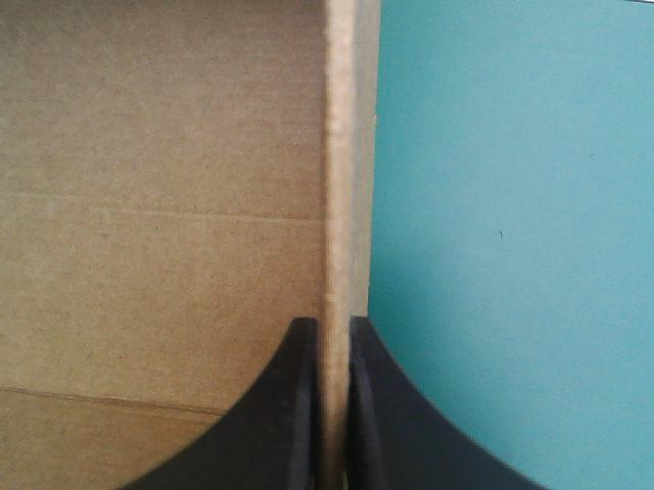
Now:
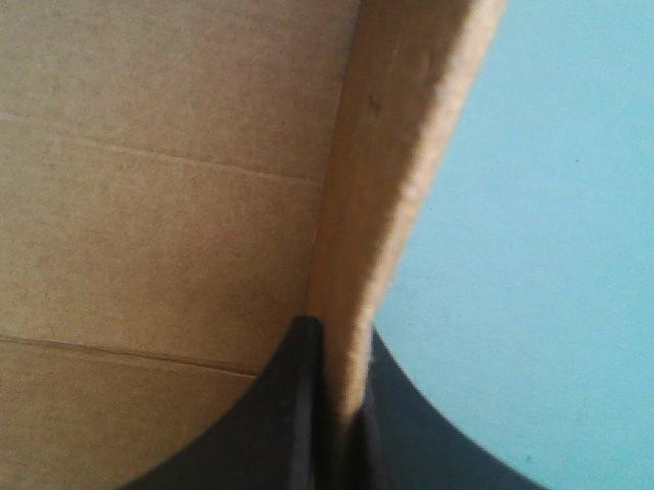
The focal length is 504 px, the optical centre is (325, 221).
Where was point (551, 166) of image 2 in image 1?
[464, 236]
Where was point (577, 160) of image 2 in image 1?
[486, 230]
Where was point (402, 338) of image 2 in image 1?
hidden
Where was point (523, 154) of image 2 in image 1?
[441, 228]
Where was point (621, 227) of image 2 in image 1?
[528, 281]
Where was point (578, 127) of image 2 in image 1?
[486, 204]
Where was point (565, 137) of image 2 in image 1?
[475, 213]
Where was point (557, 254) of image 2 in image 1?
[471, 305]
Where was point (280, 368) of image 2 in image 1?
on the gripper
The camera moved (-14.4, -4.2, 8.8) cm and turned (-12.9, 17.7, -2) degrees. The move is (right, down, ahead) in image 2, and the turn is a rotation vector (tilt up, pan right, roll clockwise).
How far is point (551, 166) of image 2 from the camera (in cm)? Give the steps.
In image 1: (464, 236)
Lens distortion: small
Without the rotation = (464, 236) rotated by (12.9, -17.7, 2) degrees = (307, 124)
Parallax in x = 307 - 551 = -244 px
Pixels from centre = 307 - 325 = -18 px
Depth = (focal length * move right - pixels from centre * move ahead) / parallax = (504 * (-14.4) - (-18) * 8.8) / (-244) = (-7257.6 - (-158.4)) / (-244) = -7099.2 / (-244) = 29.1 cm
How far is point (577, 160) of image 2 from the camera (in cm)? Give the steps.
In image 1: (486, 230)
Lens distortion: small
Without the rotation = (486, 230) rotated by (12.9, -17.7, 2) degrees = (328, 119)
Parallax in x = 328 - 577 = -249 px
Pixels from centre = 328 - 325 = 3 px
Depth = (focal length * move right - pixels from centre * move ahead) / parallax = (504 * (-14.4) - 3 * 8.8) / (-249) = (-7257.6 - 26.4) / (-249) = -7284 / (-249) = 29.3 cm
